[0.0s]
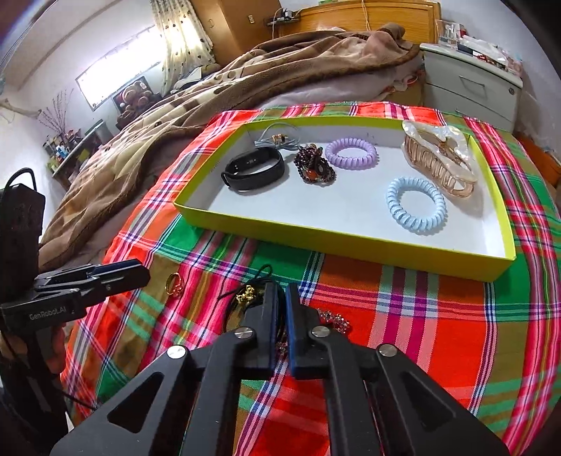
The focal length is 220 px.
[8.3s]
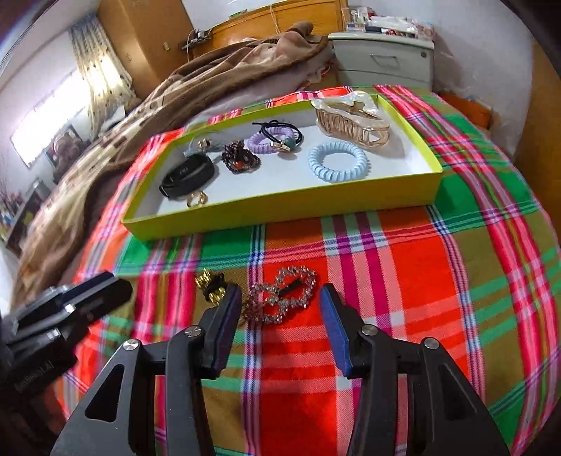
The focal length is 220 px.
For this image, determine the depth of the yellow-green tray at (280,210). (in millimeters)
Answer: 149 mm
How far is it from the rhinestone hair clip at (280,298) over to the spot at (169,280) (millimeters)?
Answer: 94 mm
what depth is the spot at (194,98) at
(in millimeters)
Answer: 476 mm
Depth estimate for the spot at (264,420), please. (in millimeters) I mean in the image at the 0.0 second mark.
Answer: 94 mm
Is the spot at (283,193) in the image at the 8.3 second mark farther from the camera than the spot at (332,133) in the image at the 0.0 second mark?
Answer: no
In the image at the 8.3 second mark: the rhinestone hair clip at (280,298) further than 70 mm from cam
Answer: yes
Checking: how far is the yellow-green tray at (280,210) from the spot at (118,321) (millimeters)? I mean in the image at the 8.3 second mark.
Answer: 177 mm
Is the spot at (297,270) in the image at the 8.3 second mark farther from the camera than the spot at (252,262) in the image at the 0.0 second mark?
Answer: no
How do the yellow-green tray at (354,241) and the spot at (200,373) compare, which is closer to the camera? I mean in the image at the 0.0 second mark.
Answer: the spot at (200,373)
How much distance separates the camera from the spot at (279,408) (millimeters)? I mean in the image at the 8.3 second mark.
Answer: 90 mm
